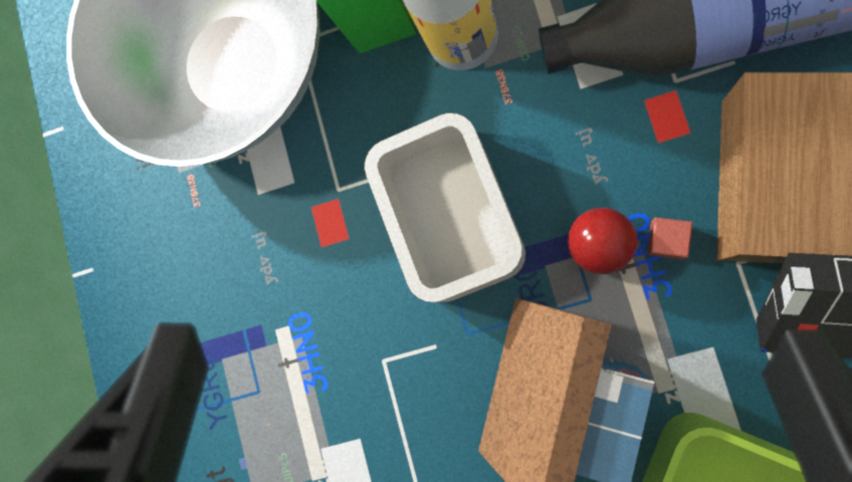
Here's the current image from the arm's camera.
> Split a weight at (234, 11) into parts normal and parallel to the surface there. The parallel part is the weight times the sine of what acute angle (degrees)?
13 degrees
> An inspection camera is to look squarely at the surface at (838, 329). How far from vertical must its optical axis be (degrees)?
58 degrees
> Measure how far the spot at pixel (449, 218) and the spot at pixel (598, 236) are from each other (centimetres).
10.5 centimetres
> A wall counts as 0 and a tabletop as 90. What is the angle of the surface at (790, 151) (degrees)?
90 degrees
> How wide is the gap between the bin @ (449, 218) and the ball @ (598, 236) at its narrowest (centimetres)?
2.9 centimetres
